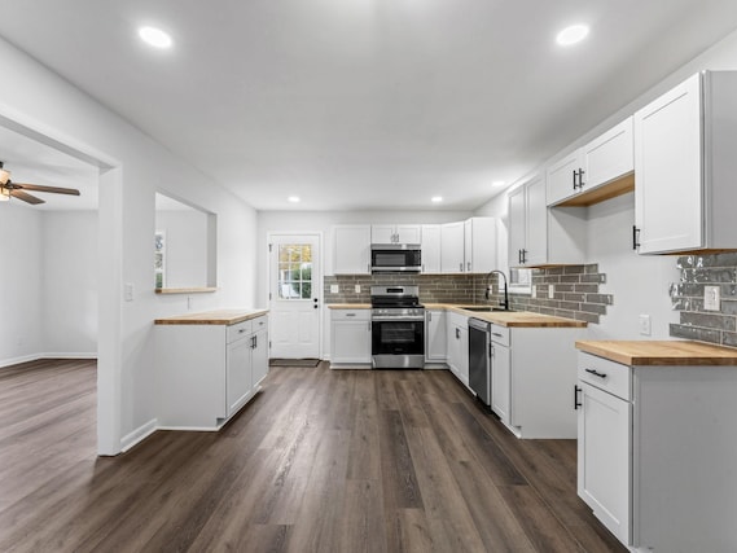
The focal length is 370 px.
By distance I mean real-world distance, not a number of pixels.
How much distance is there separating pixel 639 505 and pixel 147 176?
3.72 meters

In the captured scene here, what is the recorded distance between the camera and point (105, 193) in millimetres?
2652

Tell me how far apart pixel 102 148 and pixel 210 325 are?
148 centimetres

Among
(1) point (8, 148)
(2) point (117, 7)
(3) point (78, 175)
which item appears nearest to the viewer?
(2) point (117, 7)

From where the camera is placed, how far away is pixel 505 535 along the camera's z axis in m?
1.75

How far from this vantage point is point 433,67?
6.69ft

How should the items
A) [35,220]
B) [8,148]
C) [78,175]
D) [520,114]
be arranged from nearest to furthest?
[520,114]
[8,148]
[78,175]
[35,220]

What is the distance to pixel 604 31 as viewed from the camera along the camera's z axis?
173cm

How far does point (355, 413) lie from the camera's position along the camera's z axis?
3375 millimetres

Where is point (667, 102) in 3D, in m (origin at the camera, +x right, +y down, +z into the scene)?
(1.40, -0.81, 1.73)

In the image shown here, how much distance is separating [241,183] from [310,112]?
2.13 metres

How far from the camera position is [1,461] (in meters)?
2.48

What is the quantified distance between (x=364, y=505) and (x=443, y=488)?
48 centimetres

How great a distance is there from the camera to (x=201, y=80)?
85.9 inches

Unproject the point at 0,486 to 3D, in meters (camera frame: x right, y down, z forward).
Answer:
(-2.15, 1.22, 2.17)

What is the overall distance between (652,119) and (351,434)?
2.76m

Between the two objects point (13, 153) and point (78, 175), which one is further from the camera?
point (78, 175)

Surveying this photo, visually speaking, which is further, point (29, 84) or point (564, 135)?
point (564, 135)

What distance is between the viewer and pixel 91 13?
64.1 inches

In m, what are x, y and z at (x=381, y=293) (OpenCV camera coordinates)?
(0.20, 0.27, 5.84)

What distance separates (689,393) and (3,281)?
25.2ft

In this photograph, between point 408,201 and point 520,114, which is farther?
point 408,201

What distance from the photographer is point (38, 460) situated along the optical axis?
8.20 ft
